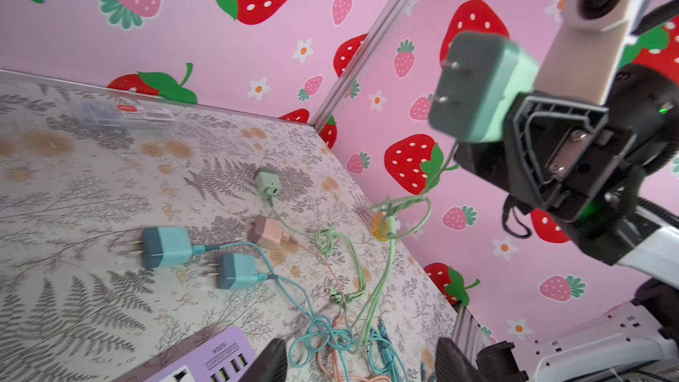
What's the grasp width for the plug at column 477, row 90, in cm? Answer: 3.6 cm
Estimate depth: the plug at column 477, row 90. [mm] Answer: 113 mm
